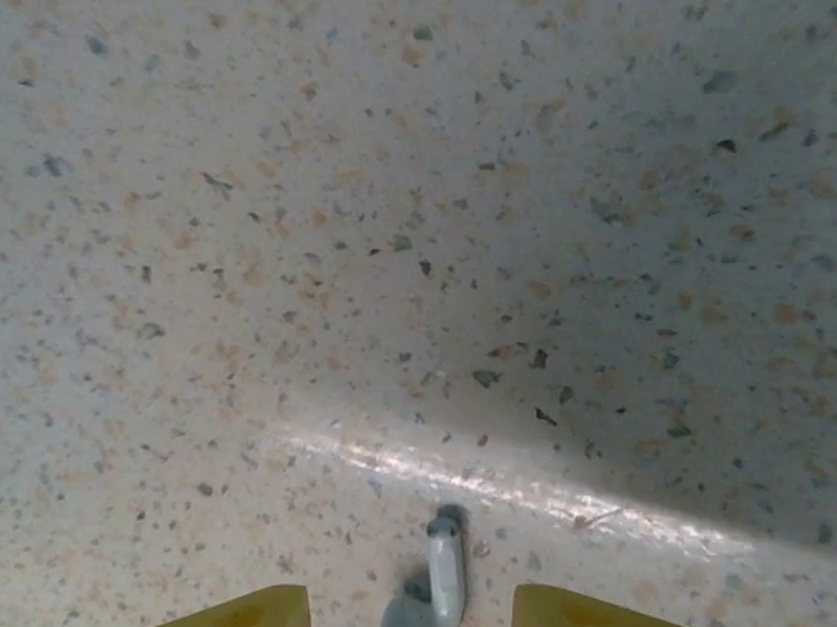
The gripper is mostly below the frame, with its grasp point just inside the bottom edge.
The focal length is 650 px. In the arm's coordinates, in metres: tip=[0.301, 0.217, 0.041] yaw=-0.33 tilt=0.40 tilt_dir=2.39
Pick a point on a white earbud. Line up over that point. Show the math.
White earbud: pixel (421, 622)
Spot straight below the gripper: (469, 514)
Gap right in the picture: about -0.008 m
Gap up in the picture: about -0.021 m
Picture right, in the arm's axes = (cos(yaw), sin(yaw)) = (cos(-0.33), sin(-0.33)) = (0.946, -0.324)
Picture up, in the arm's axes = (-sin(yaw), cos(yaw)) = (0.324, 0.946)
Move = gap right * picture right + gap up * picture up = -0.008 * (0.946, -0.324) + (-0.021) * (0.324, 0.946) = (-0.014, -0.017) m
New position = tip + move = (0.301, 0.217) + (-0.014, -0.017) = (0.287, 0.200) m
Length of the move = sqrt((-0.014)^2 + (-0.017)^2) = 0.022 m
Lined up already (within 0.02 m)? 0.022 >= 0.02, so no
